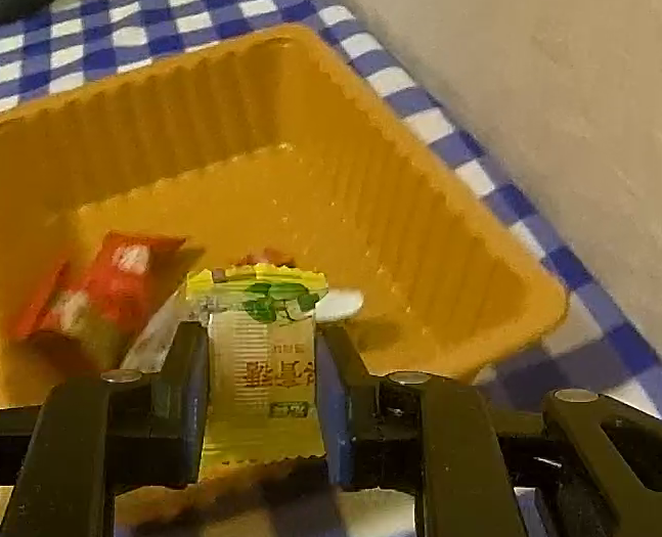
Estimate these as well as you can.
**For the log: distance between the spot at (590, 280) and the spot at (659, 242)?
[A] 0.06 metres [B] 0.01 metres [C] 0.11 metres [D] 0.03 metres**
A

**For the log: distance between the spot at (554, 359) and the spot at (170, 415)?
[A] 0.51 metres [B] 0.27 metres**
B

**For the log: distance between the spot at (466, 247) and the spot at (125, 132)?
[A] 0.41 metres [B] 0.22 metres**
B

